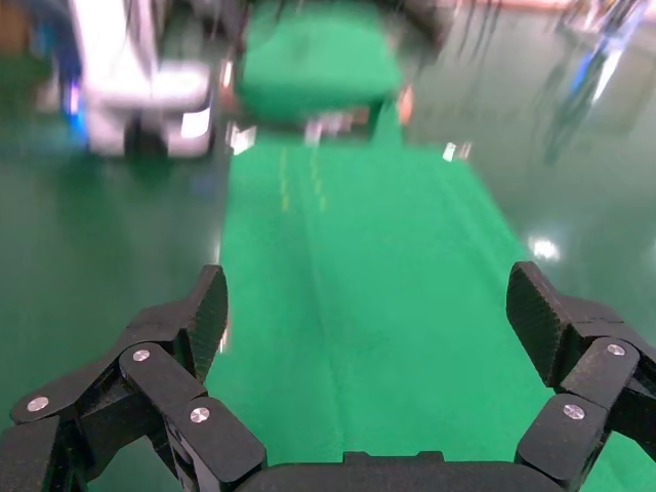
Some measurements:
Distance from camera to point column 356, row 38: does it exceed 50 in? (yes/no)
yes

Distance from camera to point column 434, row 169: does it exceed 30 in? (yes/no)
yes

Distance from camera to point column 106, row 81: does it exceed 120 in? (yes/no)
no

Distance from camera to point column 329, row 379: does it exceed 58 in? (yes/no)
no

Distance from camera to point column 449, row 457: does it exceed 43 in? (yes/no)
no

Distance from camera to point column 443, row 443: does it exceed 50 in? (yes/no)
no

